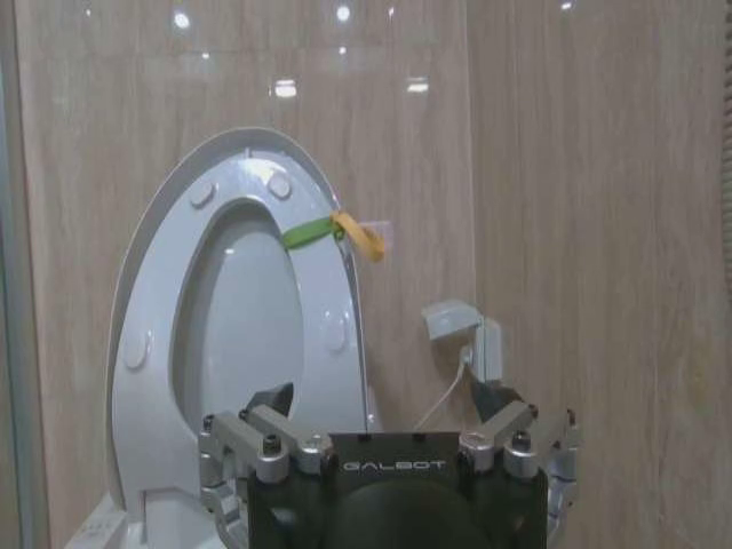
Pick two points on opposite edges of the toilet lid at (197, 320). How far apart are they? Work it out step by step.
Actual span ≈ 37.8 cm
Edge pixels: (111, 328), (358, 306)
Span in the image = √((358 − 111)² + (328 − 306)²) = 248 px
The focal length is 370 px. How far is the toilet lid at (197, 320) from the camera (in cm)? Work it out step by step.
Distance = focal length × actual span / span in the image = 370 × 37.8 / 248 = 56.4 cm
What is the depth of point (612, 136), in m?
0.437
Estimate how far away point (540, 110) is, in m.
0.595
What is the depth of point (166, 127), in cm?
87.6
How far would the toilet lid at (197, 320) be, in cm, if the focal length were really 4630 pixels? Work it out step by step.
Distance = focal length × actual span / span in the image = 4630 × 37.8 / 248 = 705.7 cm
